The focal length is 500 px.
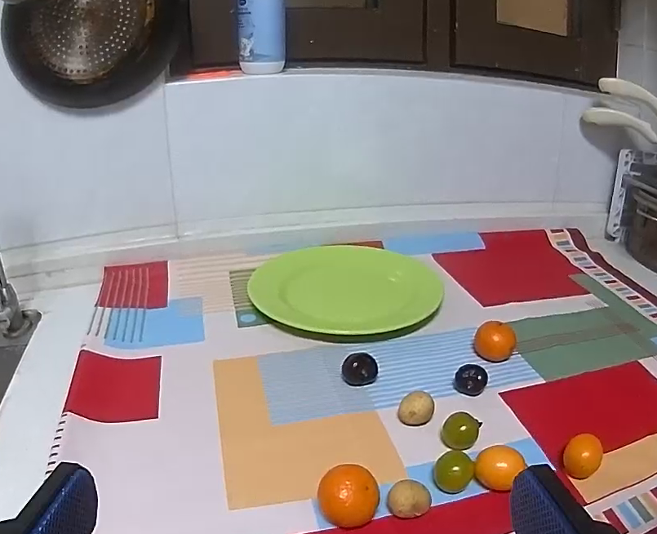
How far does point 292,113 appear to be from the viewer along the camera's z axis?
61.8cm

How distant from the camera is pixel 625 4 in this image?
700 mm

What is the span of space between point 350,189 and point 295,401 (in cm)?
35.7

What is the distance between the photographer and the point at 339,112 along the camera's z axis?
2.074ft

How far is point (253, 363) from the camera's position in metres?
0.453

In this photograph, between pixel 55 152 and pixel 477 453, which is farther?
pixel 55 152

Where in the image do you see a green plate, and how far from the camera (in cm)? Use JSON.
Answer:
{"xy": [344, 290], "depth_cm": 58.4}

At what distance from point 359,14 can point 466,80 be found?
6.91 inches

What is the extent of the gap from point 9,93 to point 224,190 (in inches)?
12.43

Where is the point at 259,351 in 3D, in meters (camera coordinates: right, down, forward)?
(-0.066, 0.081, 0.473)

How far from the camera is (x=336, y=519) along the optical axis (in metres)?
0.276

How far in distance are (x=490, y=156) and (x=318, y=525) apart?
0.590 metres

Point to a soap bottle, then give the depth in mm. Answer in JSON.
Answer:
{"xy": [261, 16], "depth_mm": 564}

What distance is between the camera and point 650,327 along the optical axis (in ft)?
1.711

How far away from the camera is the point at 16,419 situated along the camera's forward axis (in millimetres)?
361

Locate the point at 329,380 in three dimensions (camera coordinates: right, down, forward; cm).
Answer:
(0.1, 9.9, 43.1)

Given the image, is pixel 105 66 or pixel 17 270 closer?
pixel 105 66

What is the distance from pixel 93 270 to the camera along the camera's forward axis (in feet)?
2.014

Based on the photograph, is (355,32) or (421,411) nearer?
(421,411)

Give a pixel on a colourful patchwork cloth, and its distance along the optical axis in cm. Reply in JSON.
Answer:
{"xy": [294, 441], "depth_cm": 36.0}
